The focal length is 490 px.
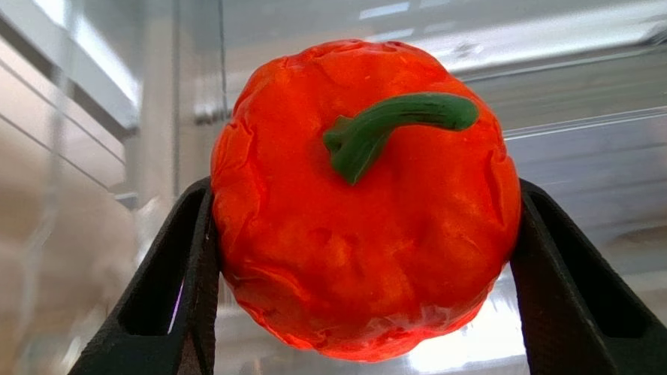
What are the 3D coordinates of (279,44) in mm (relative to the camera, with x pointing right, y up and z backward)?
(-46, 121, -415)

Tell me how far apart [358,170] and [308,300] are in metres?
0.027

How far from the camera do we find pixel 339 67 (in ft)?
0.345

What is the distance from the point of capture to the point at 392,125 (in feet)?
0.290

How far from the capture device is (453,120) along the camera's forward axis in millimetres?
89

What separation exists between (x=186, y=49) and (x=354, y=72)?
1.024 feet

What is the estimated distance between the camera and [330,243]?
9.2 centimetres

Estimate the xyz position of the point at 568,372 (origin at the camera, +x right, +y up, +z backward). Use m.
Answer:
(0.041, -0.032, -0.083)

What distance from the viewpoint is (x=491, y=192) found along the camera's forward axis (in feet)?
0.315

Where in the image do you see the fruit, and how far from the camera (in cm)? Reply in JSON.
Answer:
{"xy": [360, 234], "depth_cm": 9.3}

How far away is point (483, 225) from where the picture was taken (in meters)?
0.093

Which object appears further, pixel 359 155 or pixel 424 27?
pixel 424 27

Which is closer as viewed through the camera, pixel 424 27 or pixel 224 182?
pixel 224 182

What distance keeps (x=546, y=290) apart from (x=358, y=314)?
1.42 inches

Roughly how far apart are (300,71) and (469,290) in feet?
0.188

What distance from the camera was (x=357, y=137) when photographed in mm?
90

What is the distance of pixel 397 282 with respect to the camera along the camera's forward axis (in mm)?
91
